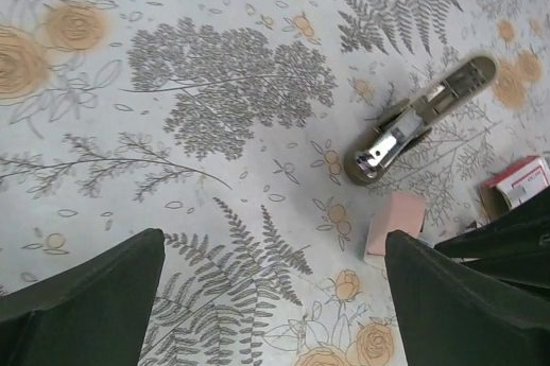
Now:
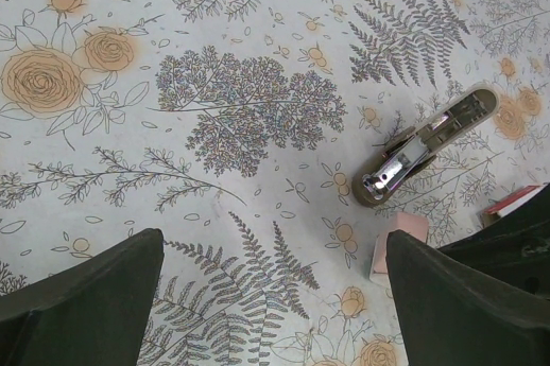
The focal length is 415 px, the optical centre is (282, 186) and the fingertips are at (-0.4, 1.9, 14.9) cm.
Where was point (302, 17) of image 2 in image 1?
out of view
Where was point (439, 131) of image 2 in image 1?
[435, 102]
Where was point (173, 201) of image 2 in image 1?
[153, 189]
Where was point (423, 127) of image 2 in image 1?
[417, 99]
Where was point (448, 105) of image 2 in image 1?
[444, 74]
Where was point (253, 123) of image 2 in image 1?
[236, 101]
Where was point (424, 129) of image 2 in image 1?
[419, 101]
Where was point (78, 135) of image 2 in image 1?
[45, 122]
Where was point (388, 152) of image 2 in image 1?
[381, 126]
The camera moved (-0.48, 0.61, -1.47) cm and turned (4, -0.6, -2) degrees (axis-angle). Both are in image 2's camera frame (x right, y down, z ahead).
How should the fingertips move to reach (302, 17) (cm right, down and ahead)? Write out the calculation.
In image 1: out of view, so can't triangulate
Estimated depth ≈ 30.7 cm
Right of the camera = (x - centre x) × depth / focal length = (302 - 282) × 30.7 / 415 = 1.5 cm
Down from the camera = (y - centre y) × depth / focal length = (17 - 186) × 30.7 / 415 = -12.5 cm
From the fingertips = (right, down, depth) - fingertips = (1.5, -12.5, 30.7) - (-0.4, 1.9, 14.9) = (1.9, -14.4, 15.8) cm
Between the fingers? no
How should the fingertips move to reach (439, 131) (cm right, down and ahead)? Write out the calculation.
In image 1: (435, 102)
Lens distortion: small
Corrected for the turn = (435, 102) rotated by (-4, 0.6, 2) degrees = (441, 137)
Disparity in y = 137 - 131 = 6 px, too small to triangulate
Estimated depth ≈ 28.5 cm
Right of the camera = (x - centre x) × depth / focal length = (439 - 282) × 28.5 / 415 = 10.8 cm
Down from the camera = (y - centre y) × depth / focal length = (131 - 186) × 28.5 / 415 = -3.8 cm
From the fingertips = (right, down, depth) - fingertips = (10.8, -3.8, 28.5) - (-0.4, 1.9, 14.9) = (11.2, -5.7, 13.6) cm
Between the fingers? no
